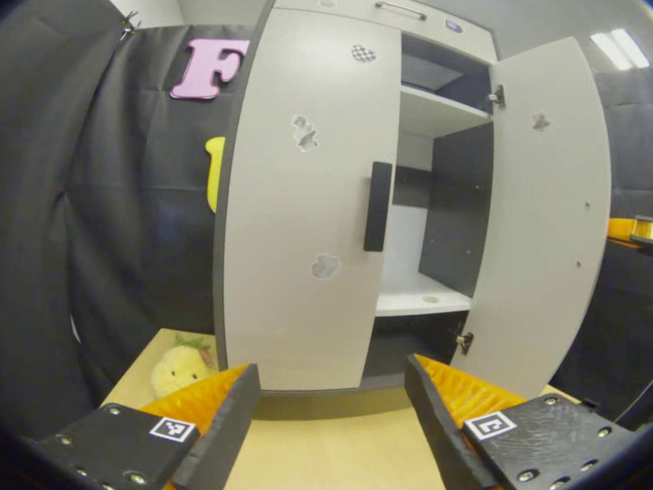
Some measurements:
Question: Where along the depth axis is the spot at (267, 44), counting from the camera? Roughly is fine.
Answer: Close to 224 millimeters.

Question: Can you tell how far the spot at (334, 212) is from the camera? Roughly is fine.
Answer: Its depth is about 278 millimeters.

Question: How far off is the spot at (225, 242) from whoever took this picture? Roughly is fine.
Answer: Roughly 263 millimeters from the viewpoint.

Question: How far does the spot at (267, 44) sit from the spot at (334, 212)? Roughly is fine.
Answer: Estimated: 225 millimeters.

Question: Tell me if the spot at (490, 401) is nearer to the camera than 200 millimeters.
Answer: Yes

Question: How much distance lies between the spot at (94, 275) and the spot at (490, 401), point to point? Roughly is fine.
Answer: Roughly 752 millimeters in a straight line.

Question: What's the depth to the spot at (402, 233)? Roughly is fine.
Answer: Somewhere near 577 millimeters.

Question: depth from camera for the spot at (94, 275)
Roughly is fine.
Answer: About 503 millimeters from the camera.

